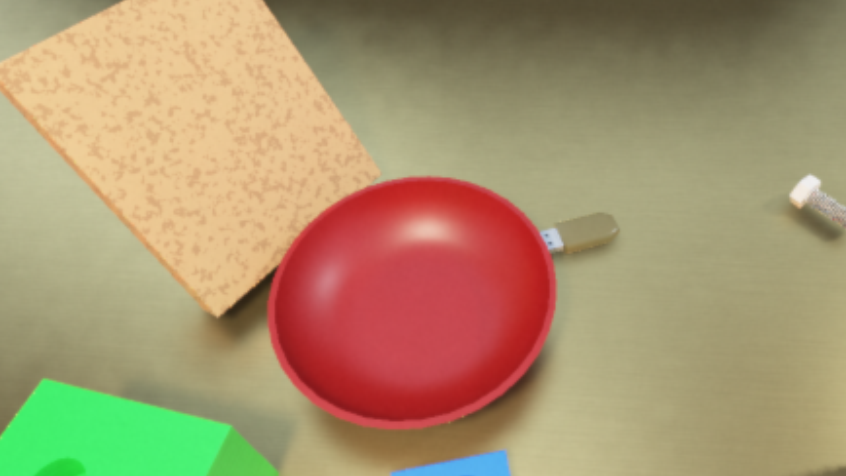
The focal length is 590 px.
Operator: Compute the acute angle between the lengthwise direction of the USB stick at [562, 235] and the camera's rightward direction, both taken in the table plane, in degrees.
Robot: About 13°
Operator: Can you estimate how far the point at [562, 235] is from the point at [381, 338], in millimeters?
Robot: About 104 millimetres
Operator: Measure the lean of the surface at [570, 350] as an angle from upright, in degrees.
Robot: About 90°
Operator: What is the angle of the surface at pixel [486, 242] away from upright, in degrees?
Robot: About 51°
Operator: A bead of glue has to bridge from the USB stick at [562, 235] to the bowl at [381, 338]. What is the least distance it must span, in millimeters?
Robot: About 16 millimetres
